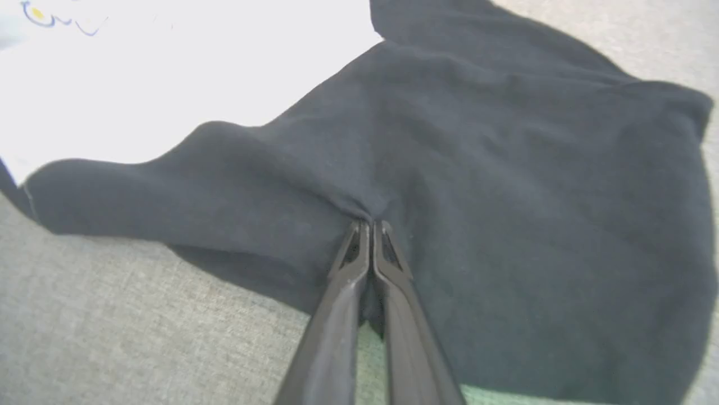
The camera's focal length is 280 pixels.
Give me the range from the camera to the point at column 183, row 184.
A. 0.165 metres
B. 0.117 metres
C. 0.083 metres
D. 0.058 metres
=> B
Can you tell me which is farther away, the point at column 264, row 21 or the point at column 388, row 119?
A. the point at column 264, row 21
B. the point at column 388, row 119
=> A
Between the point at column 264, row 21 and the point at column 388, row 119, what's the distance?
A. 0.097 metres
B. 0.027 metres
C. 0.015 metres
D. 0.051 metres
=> A
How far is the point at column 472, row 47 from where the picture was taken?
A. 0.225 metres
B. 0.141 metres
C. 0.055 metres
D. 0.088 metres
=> B
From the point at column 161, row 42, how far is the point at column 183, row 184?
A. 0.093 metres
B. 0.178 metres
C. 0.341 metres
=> A
